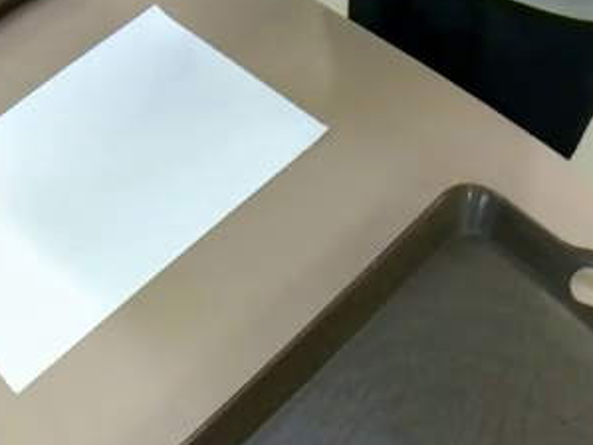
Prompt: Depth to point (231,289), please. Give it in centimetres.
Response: 47.6 centimetres.

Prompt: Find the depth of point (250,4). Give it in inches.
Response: Depth: 24.1 inches.

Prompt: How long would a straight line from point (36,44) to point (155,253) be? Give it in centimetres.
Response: 25.4 centimetres

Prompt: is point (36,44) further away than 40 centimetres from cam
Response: Yes

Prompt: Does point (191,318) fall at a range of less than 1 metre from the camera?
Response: Yes

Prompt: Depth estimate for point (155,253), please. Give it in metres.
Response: Approximately 0.484 metres.

